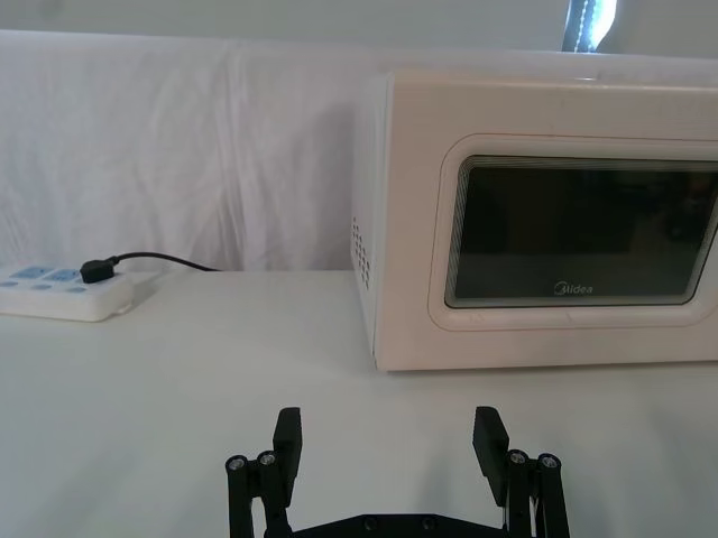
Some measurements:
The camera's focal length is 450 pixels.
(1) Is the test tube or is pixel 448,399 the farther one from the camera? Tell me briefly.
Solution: The camera can't see the test tube from here.
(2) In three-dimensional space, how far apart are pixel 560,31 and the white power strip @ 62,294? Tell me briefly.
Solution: A straight line from pixel 560,31 to the white power strip @ 62,294 would be 36.4 inches long.
